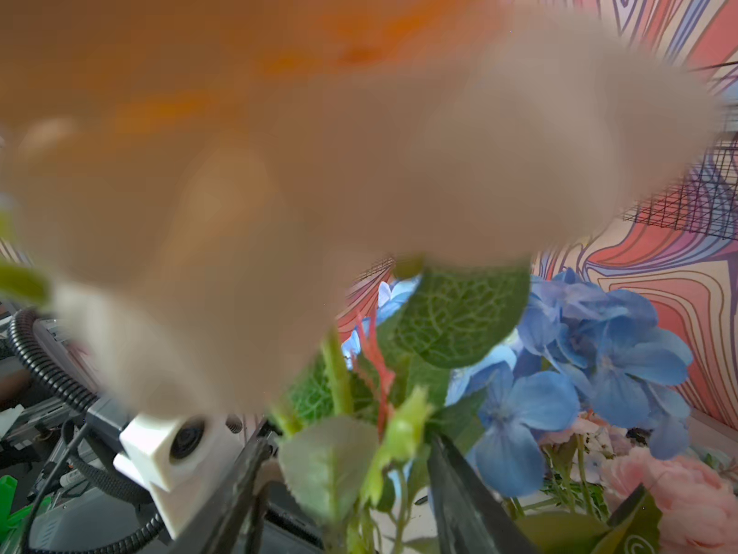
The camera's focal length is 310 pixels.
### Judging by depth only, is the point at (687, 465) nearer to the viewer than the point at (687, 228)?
yes

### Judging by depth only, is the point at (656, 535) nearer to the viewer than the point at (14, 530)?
yes

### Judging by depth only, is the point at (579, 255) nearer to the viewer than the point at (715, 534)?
no

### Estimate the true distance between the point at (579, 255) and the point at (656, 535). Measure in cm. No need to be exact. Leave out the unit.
61

